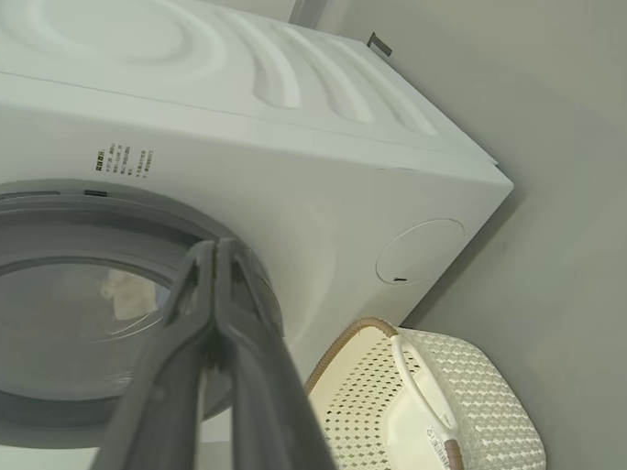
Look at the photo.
<question>Looking at this photo, what's the depth of the spot at pixel x=155, y=191?</question>
<answer>39.8 centimeters.</answer>
<question>Does the spot at pixel x=517, y=262 or the spot at pixel x=120, y=256 sit farther from the camera?</question>
<answer>The spot at pixel x=517, y=262.</answer>
<question>Tell me how far into the scene the spot at pixel x=418, y=26 sits, measured from the camera.</question>
<answer>78.8 centimeters.</answer>
<question>Which is the more distant of the spot at pixel x=368, y=175 and the spot at pixel x=460, y=203?</question>
<answer>The spot at pixel x=460, y=203.</answer>
<question>What's the depth to the spot at pixel x=125, y=136?</question>
<answer>35.6 centimeters.</answer>
